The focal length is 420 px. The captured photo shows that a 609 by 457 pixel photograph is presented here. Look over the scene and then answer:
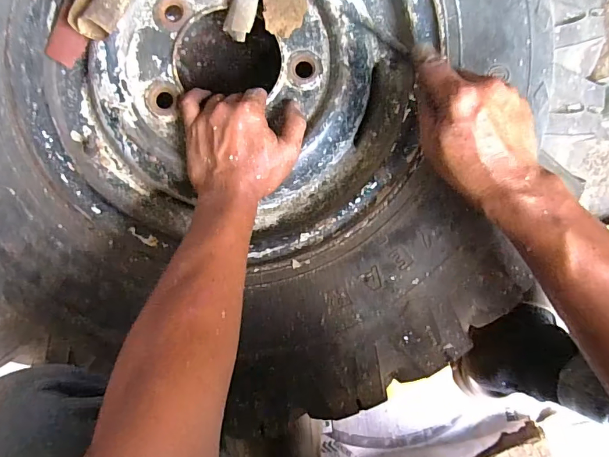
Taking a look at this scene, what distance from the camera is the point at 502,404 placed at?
0.643 meters

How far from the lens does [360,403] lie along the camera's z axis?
43.1 cm

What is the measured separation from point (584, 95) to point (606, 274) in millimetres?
220

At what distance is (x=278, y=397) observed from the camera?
41.9 centimetres

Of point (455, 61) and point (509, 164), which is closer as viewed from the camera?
point (509, 164)

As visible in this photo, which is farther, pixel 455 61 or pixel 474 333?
pixel 474 333

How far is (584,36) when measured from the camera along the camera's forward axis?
41.3 centimetres

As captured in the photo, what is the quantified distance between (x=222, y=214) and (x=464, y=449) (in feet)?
1.629

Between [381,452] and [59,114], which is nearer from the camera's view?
[59,114]

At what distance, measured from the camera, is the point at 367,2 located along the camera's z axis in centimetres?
45.6

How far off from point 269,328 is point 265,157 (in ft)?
0.539

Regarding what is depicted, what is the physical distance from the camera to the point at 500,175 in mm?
323

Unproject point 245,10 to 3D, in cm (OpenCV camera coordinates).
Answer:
(-6.1, -22.5, 41.0)

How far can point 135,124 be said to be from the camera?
420 millimetres

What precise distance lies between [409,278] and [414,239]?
0.125 ft

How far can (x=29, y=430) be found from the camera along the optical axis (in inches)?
9.58

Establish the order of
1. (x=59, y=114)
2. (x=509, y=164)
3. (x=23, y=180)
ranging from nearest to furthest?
(x=509, y=164) → (x=23, y=180) → (x=59, y=114)

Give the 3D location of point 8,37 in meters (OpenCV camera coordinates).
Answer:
(-0.295, -0.190, 0.385)

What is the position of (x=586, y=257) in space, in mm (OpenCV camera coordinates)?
(195, 19, 301)

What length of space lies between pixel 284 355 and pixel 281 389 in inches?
1.39

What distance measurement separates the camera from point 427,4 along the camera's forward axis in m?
0.421

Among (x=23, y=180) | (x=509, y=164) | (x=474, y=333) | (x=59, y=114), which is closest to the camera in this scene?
(x=509, y=164)

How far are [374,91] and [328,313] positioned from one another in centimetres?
25.3
